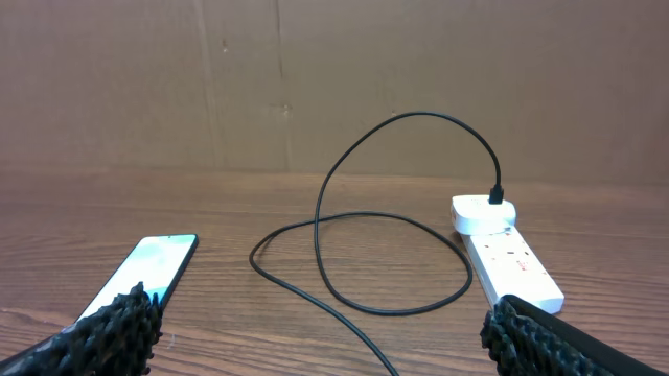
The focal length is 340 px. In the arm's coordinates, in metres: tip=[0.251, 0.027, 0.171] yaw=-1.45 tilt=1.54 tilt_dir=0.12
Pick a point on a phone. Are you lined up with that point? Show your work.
Phone: pixel (154, 264)
Where the gripper would land if lowered straight down: below the image
Error right in the image ~ -0.211 m
Error up in the image ~ 0.241 m
Image right, in the arm's axes = (cos(yaw), sin(yaw)) = (cos(-1.45), sin(-1.45)) = (0.121, -0.993)
Image up, in the arm's axes = (-sin(yaw), cos(yaw)) = (0.993, 0.121)
Move = error right * image right + error up * image up = -0.211 * (0.121, -0.993) + 0.241 * (0.993, 0.121) = (0.214, 0.239) m
New position = tip + move = (0.251, 0.027) + (0.214, 0.239) = (0.465, 0.266) m
Distance to move = sqrt(0.214**2 + 0.239**2) = 0.321 m
Lined up (within 0.02 m)? 0.321 >= 0.02, so no
